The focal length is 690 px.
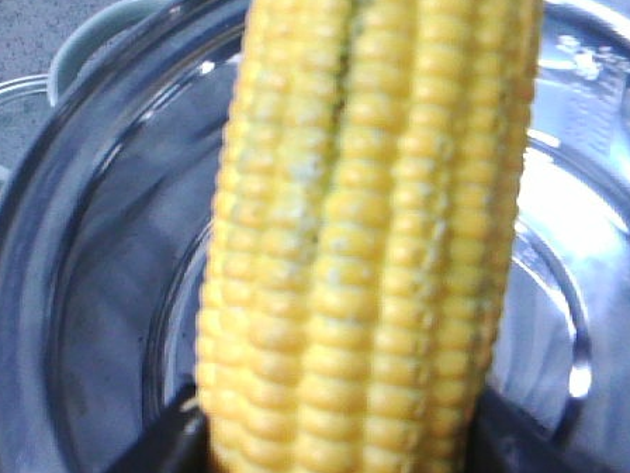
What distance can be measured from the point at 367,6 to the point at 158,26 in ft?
0.576

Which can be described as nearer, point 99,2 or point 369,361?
point 369,361

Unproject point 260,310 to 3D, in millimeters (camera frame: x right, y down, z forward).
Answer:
(-7, 10, 90)

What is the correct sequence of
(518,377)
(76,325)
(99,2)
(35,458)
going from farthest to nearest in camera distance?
(99,2), (518,377), (76,325), (35,458)

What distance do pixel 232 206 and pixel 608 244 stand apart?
190 millimetres

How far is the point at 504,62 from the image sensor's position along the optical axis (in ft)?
0.302

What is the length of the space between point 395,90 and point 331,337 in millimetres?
33

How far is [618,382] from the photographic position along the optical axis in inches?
9.58

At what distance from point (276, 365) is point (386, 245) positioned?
21 mm

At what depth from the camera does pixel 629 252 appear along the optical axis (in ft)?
0.778

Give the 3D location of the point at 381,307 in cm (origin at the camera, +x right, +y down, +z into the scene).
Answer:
(0.9, 0.9, 8.8)

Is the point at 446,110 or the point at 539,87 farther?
the point at 539,87

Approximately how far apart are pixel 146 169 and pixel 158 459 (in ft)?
0.561

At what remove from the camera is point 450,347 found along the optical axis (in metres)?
0.090

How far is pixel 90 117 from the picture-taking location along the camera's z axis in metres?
0.234

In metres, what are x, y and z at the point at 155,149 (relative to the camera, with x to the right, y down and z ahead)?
(-0.057, -0.031, 0.248)

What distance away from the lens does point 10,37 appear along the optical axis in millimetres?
467

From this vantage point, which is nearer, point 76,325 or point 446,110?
point 446,110

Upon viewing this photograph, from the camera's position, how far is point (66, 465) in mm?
186

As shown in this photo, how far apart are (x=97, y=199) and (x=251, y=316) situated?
0.157 m

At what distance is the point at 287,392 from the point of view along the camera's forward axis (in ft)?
0.293

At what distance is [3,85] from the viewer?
1.455 feet

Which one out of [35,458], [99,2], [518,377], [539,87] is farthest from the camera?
[99,2]
